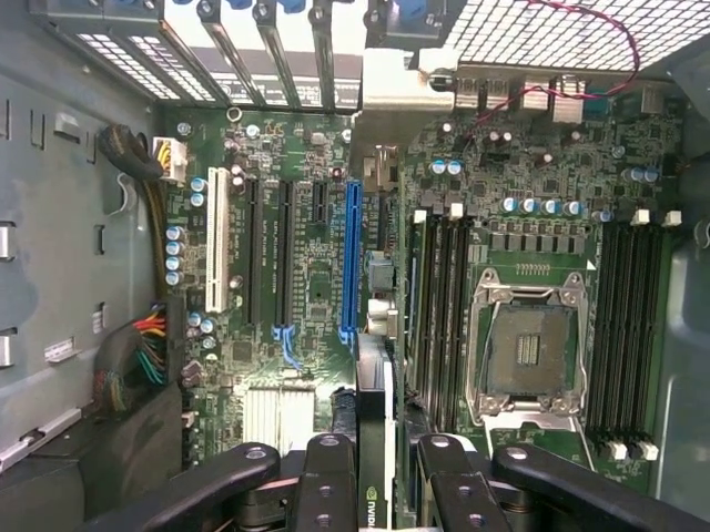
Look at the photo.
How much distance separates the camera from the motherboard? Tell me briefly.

I'd say 0.275 m.

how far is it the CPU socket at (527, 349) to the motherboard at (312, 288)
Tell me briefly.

Roughly 0.143 m.

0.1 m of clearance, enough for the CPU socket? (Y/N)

Y

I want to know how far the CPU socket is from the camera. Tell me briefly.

The CPU socket sits about 0.280 m away.

